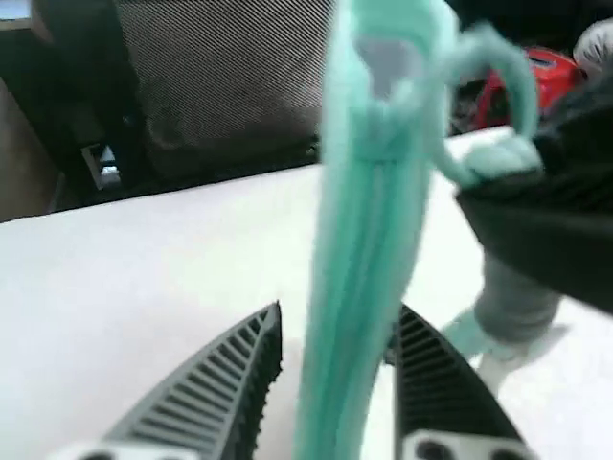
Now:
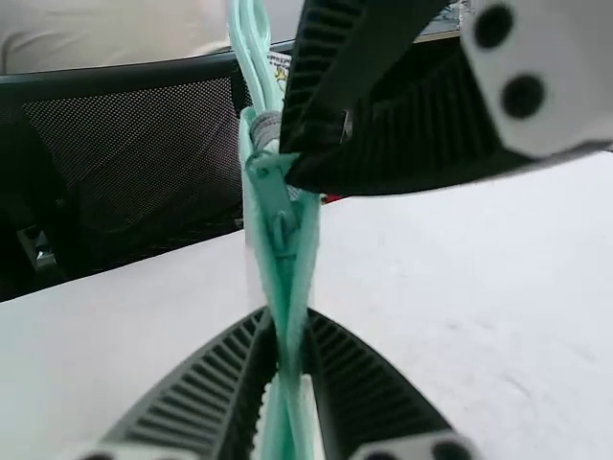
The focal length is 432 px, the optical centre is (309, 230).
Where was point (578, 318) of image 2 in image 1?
out of view
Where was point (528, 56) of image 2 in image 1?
out of view
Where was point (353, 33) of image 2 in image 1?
moved
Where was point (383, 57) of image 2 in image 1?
moved
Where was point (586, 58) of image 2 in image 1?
out of view
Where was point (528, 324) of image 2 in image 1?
out of view
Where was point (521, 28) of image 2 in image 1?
out of view
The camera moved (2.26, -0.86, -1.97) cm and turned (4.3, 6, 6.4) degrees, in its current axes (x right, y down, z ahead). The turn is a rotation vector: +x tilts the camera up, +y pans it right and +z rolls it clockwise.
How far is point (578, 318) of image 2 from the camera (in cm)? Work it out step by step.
Same point in image 1: out of view, so can't triangulate
Estimated depth ≈ 33.7 cm
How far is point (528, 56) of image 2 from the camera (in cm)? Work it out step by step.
Same point in image 1: out of view, so can't triangulate
Estimated depth ≈ 7.0 cm
